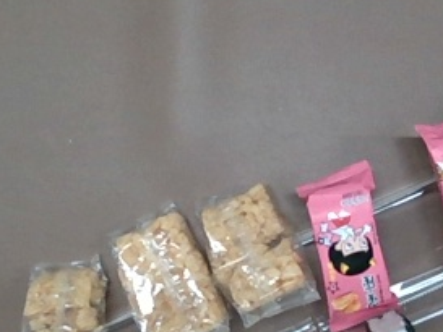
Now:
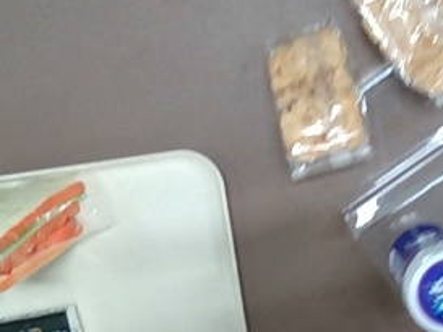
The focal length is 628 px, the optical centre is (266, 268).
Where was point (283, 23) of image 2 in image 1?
[56, 252]
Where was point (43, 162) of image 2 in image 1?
out of view
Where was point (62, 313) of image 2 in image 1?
out of view
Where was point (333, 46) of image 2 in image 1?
[85, 287]
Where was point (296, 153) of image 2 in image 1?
out of view
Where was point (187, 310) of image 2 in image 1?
out of view
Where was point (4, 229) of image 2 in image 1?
out of view
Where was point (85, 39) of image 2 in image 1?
out of view
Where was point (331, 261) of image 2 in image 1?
out of view
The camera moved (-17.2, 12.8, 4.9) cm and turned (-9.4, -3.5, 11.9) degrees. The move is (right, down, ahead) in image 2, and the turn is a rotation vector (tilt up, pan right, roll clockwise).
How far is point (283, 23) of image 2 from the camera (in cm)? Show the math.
Match in image 1: (56, 252)
Lens distortion: small
Corrected for the turn = (56, 252) rotated by (9.4, 3.5, -11.9) degrees = (86, 189)
Shift in x = 86 − 283 = -197 px
Pixels from centre = 86 − 266 = -180 px
Depth = (focal length × move right − pixels from centre × move ahead) / shift = (628 × (-17.2) − (-180) × 4.9) / (-197) = (-10801.6 − (-882)) / (-197) = -9919.6 / (-197) = 50.4 cm
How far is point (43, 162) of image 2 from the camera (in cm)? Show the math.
Match in image 1: out of view, so can't triangulate
Depth by eye ≈ 53.9 cm
